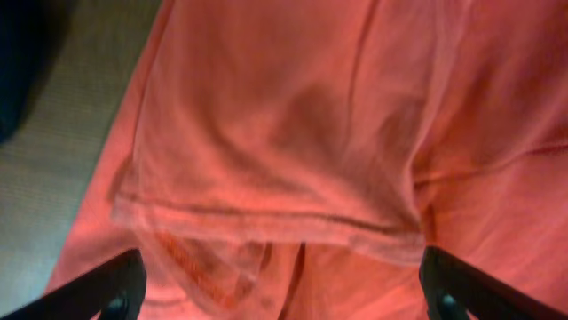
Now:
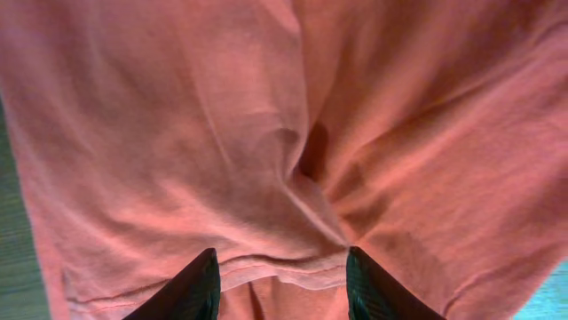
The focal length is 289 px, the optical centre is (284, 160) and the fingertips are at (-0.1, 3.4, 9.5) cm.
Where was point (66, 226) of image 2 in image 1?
[166, 119]
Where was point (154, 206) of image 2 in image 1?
[264, 134]
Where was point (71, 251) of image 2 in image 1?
[159, 147]
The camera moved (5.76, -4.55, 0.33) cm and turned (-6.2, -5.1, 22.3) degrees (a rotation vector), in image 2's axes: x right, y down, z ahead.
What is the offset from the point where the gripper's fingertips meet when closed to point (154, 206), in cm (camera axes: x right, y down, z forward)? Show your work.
In image 1: (264, 134)
Lens distortion: small
Without the rotation = (264, 134) rotated by (6.2, 5.1, -22.3) degrees = (275, 108)
Disparity in x = 275 - 154 = 121 px
Pixels from centre = 275 - 284 = -9 px
Depth = (focal length * move right - pixels from centre * move ahead) / disparity = (289 * 5.76 - (-9) * 0.33) / 121 = (1664.64 - (-2.97)) / 121 = 1667.61 / 121 = 13.8 cm
Right of the camera = (x - centre x) * depth / focal length = (154 - 284) * 13.8 / 289 = -6.2 cm
Down from the camera = (y - centre y) * depth / focal length = (206 - 160) * 13.8 / 289 = 2.2 cm
Offset = (right, down, depth) - fingertips = (-6.2, 2.2, 13.8) - (-0.1, 3.4, 9.5) = (-6.1, -1.2, 4.3) cm
Is that point where the fingertips would close? no
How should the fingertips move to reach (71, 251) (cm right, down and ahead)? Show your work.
In image 1: (159, 147)
Lens distortion: small
Without the rotation = (159, 147) rotated by (6.2, 5.1, -22.3) degrees = (186, 159)
Disparity in x = 186 - 71 = 115 px
Pixels from centre = 186 - 284 = -98 px
Depth = (focal length * move right - pixels from centre * move ahead) / disparity = (289 * 5.76 - (-98) * 0.33) / 115 = (1664.64 - (-32.34)) / 115 = 1696.98 / 115 = 14.8 cm
Right of the camera ~ -11.1 cm
Down from the camera ~ 4.7 cm
Offset = (right, down, depth) - fingertips = (-11.1, 4.7, 14.8) - (-0.1, 3.4, 9.5) = (-11.0, 1.3, 5.3) cm
Is that point where the fingertips would close? no
